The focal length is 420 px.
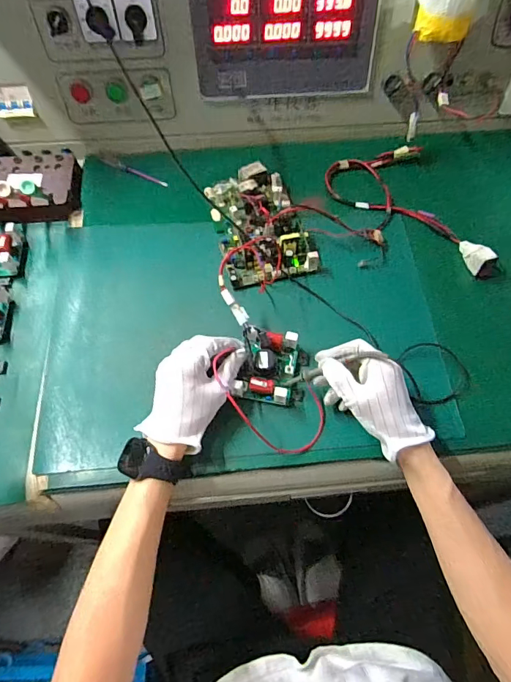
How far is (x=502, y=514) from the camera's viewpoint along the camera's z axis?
783 millimetres

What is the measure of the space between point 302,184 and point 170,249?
29.6 centimetres

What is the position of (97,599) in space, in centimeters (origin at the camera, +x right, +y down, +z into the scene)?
(-14.3, 23.5, 36.6)

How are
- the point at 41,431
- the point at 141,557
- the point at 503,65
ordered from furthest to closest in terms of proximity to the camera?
the point at 503,65 > the point at 41,431 > the point at 141,557

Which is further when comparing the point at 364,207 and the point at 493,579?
the point at 364,207

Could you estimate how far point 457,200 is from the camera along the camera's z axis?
823 mm

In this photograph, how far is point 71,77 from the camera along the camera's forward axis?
2.112 ft

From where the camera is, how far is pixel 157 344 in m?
0.54

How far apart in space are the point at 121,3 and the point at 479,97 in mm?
543

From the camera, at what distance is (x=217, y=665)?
1.835 feet

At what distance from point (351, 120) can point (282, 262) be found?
30.8cm

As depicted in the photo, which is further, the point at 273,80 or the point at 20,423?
the point at 273,80

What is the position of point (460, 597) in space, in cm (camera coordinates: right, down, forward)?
(20.9, 26.2, 39.7)

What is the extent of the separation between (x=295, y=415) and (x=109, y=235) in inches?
14.88

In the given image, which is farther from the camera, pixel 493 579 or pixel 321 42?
pixel 321 42

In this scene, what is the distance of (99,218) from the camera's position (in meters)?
0.65

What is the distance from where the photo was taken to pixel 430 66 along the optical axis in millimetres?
648

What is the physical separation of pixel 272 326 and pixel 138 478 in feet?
0.82

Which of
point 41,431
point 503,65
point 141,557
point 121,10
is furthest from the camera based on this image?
point 503,65

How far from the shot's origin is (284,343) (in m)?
0.52

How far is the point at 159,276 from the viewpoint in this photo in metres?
0.58

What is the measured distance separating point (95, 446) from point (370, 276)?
1.393 feet

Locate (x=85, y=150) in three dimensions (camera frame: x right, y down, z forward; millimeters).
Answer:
(-273, -304, 707)
